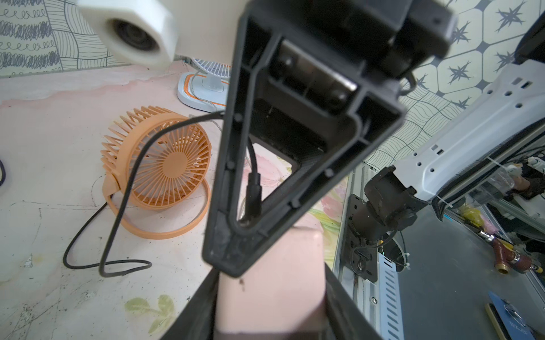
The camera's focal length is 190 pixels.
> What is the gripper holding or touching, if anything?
A pale pink, block-like object
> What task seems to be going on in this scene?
A robot gripper seems to be handling a pale pink block at a worn tabletop.
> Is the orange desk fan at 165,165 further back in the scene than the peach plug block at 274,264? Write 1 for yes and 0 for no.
1
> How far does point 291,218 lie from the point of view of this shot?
About 2.5 in from the camera.
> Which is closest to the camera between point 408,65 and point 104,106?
That would be point 408,65.
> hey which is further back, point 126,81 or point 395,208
Point 126,81 is deeper.
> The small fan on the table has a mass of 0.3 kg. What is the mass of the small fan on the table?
The small fan has a mass of 0.3 kg.
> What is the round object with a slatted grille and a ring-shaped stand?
It is a small peach-orange desk fan.
